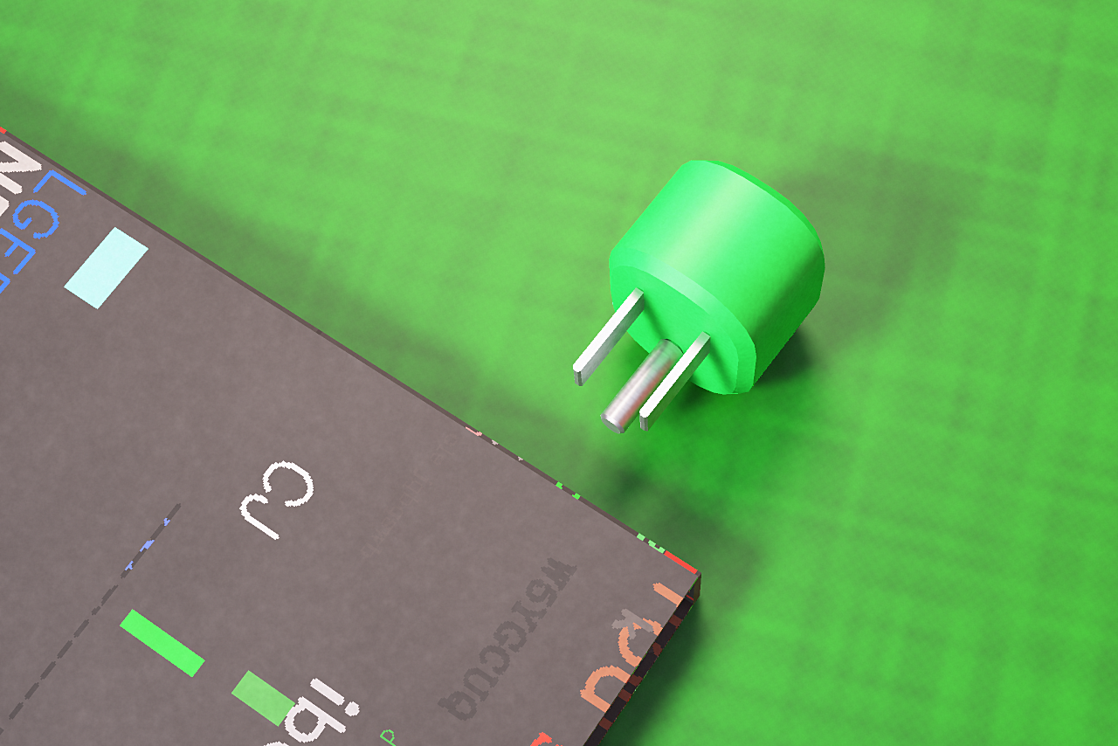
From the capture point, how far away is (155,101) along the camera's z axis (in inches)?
13.35

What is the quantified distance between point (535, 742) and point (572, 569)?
27 millimetres

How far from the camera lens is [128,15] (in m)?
0.347

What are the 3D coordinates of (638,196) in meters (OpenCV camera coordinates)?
(0.014, -0.031, 0.327)

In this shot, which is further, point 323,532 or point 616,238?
point 616,238

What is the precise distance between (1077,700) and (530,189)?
12.5cm

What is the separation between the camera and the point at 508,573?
0.287 meters

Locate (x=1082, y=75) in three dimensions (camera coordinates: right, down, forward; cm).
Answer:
(9.3, -5.3, 33.2)

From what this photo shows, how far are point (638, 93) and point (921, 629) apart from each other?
0.108 m

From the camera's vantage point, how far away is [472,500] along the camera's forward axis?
292 millimetres

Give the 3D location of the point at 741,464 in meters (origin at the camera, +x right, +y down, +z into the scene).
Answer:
(0.030, 0.015, 0.307)

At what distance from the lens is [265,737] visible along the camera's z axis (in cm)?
27.9

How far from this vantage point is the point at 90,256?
1.024 feet

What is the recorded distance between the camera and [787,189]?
12.83 inches

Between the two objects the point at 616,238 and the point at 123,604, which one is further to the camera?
the point at 616,238

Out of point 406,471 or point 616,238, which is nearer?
point 406,471

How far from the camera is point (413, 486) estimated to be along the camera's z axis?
294 mm

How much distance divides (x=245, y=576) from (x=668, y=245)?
3.26 inches

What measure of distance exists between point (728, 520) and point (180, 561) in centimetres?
8.7

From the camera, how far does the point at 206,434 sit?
299 millimetres
